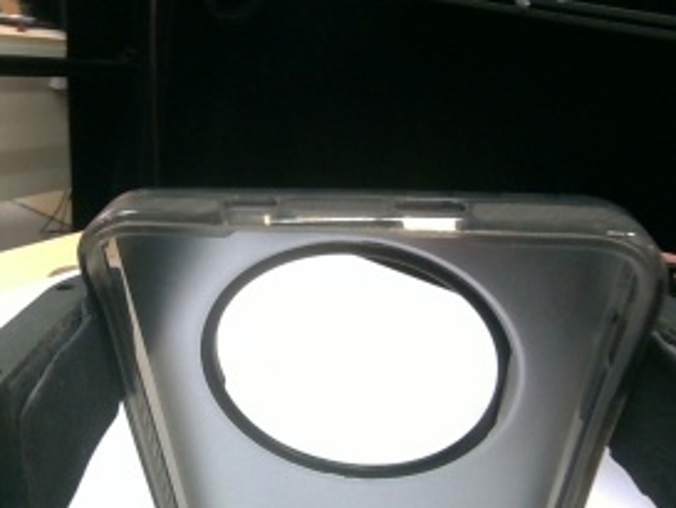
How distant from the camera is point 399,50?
126.5 centimetres

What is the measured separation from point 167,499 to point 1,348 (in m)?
0.04

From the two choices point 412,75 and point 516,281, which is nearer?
point 516,281

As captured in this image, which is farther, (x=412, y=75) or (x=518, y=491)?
(x=412, y=75)

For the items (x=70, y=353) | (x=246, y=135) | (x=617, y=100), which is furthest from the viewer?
(x=246, y=135)

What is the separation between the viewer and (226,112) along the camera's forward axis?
5.076ft

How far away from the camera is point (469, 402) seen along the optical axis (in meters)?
0.09

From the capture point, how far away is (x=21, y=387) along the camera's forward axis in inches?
2.41

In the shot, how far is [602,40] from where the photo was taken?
1.04 m

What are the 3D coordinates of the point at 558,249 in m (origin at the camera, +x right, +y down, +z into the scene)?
(0.028, -0.001, 0.072)

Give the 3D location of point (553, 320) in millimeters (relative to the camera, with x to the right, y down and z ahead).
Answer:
(29, 9, 77)

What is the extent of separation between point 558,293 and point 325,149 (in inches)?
54.42

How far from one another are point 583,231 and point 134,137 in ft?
5.09

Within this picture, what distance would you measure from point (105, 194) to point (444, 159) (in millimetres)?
926

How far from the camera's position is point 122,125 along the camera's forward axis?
1421 millimetres

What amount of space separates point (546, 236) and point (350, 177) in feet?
4.45

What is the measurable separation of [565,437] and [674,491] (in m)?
0.01

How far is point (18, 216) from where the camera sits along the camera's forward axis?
6.490ft

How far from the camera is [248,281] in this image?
7.7 centimetres

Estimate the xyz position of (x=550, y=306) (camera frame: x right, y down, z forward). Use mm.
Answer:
(29, 7, 76)

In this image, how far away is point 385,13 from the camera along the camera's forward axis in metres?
1.26

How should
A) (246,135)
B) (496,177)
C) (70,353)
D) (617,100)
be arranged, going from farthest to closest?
(246,135)
(496,177)
(617,100)
(70,353)

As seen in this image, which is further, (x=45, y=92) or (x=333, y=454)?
(x=45, y=92)
